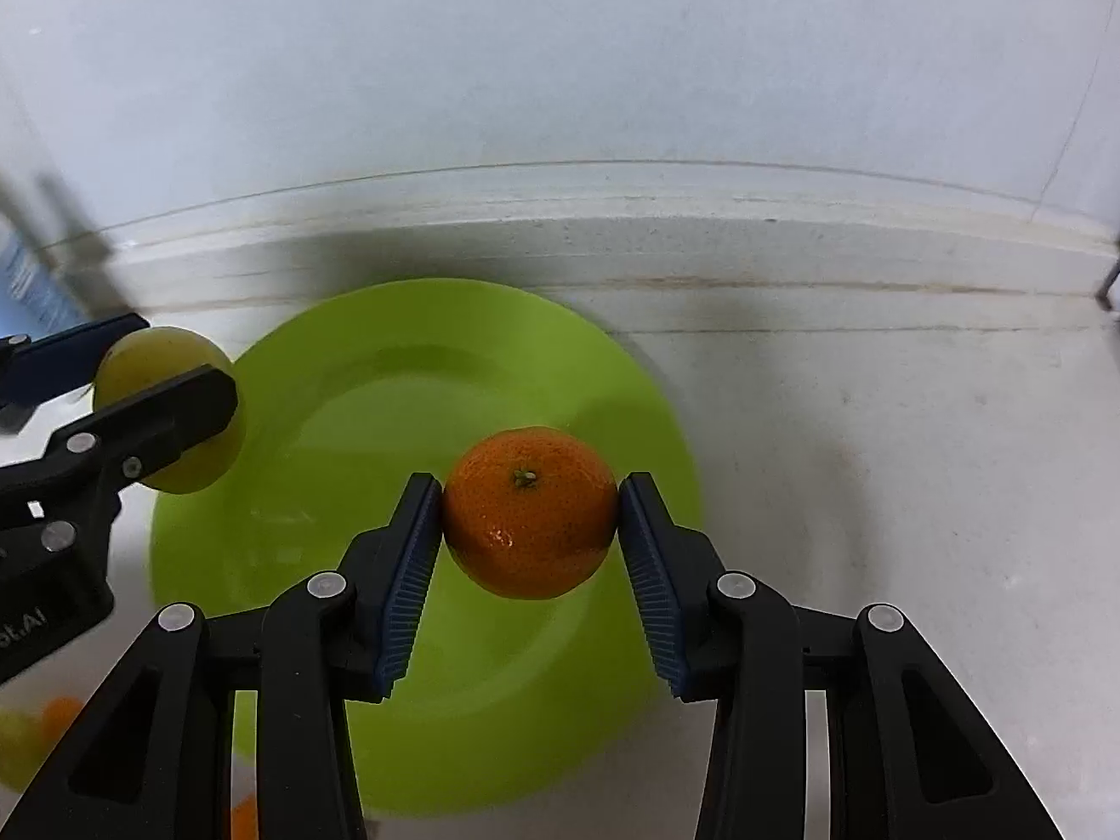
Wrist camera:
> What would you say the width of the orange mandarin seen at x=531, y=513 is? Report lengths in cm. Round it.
about 4 centimetres
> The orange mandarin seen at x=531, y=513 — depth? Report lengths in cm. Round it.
about 10 centimetres
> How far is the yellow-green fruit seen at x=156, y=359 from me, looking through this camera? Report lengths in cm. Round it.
about 12 centimetres
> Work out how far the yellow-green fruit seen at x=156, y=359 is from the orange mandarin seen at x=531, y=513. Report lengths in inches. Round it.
about 4 inches
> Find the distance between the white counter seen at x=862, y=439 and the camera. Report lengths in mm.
about 194 millimetres
